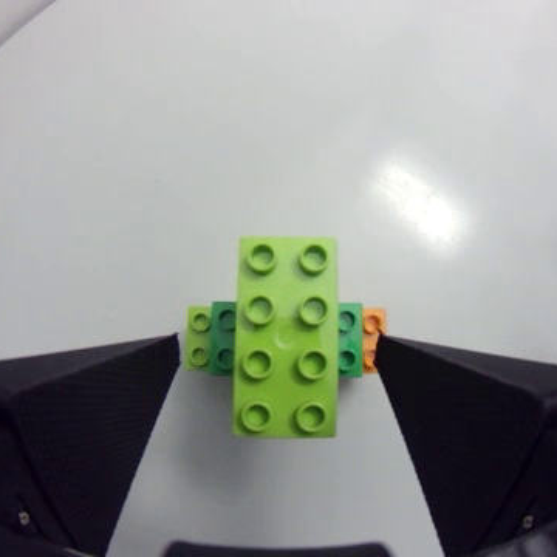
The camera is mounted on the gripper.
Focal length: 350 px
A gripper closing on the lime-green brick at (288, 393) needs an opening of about 0.030m.
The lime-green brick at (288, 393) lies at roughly 0.096m from the camera.
